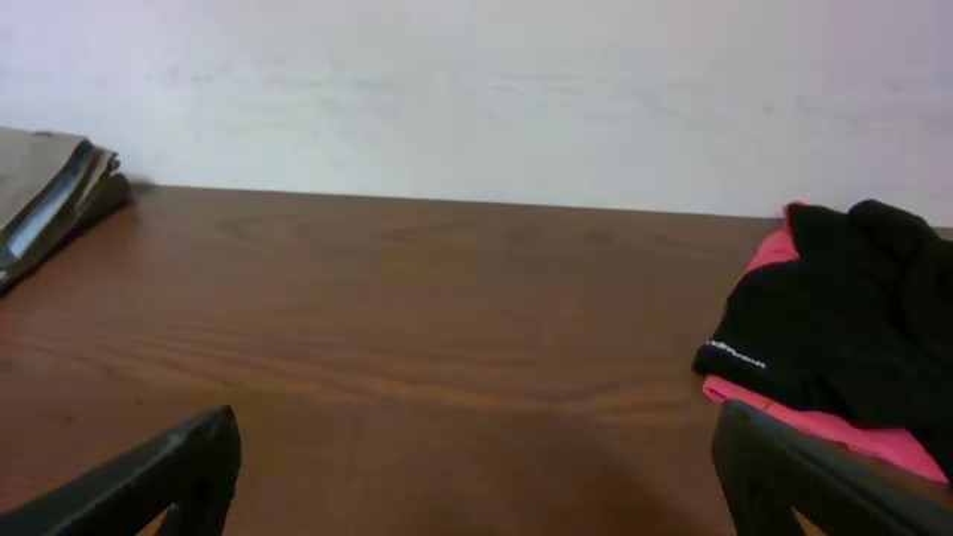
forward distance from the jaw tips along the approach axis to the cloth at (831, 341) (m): 0.23
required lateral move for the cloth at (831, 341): right
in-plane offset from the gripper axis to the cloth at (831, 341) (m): 0.27 to the right and 0.13 down
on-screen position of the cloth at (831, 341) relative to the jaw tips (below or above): above
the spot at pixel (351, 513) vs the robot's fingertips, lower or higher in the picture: lower
